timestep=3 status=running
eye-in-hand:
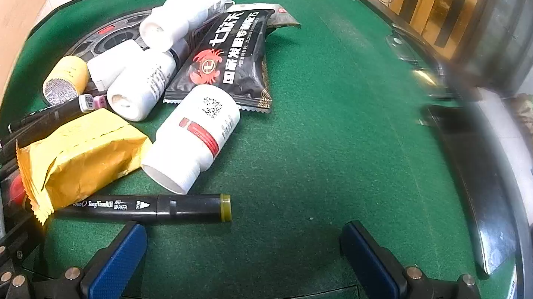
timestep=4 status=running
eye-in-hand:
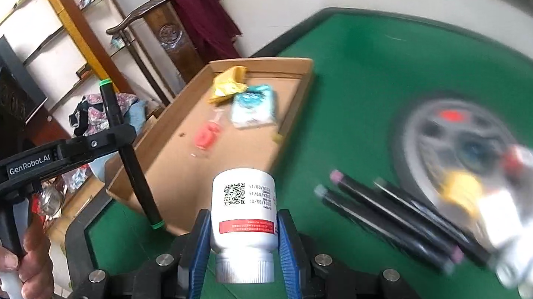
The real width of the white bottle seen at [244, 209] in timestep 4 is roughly 3.1 cm.
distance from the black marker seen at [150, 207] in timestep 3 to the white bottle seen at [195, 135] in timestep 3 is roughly 4.5 cm
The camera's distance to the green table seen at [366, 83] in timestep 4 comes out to 29.0 cm.
